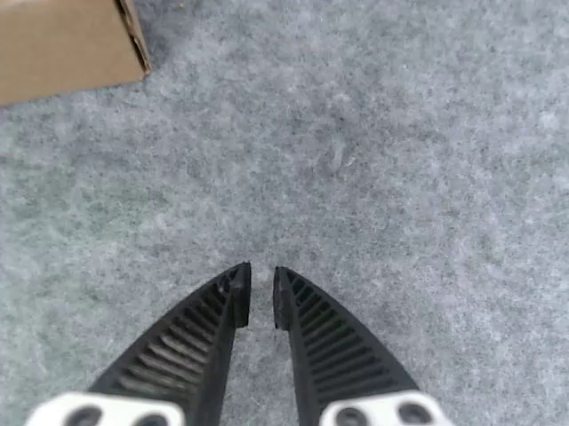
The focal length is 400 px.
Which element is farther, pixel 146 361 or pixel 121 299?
pixel 121 299

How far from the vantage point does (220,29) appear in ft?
0.671

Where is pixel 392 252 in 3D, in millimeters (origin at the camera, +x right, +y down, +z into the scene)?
(52, 20, 206)

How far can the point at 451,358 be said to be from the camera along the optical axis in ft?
0.672

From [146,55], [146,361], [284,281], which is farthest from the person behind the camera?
[146,55]

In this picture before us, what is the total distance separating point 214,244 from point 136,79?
0.288ft

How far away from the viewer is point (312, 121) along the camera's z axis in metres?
0.208

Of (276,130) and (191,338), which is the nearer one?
(191,338)

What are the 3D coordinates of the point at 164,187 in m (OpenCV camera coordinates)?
(-0.062, -0.013, 0.196)

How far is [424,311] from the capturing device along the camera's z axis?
0.673ft

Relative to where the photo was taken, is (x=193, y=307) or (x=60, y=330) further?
(x=60, y=330)

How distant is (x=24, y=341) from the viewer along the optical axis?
182 mm

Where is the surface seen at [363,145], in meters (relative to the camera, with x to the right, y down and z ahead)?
(0.037, -0.036, 0.210)

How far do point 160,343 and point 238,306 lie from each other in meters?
0.029

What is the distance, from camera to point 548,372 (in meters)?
0.213

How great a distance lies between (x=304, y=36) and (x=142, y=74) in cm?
8.4

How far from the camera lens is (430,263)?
20.8cm

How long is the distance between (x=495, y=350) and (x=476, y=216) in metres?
0.070

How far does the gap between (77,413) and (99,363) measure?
0.420ft

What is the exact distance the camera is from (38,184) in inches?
7.41

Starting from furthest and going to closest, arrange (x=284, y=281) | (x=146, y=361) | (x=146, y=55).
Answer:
(x=146, y=55) > (x=284, y=281) > (x=146, y=361)

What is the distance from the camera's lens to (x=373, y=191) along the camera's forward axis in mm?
209

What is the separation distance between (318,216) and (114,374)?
13.4cm
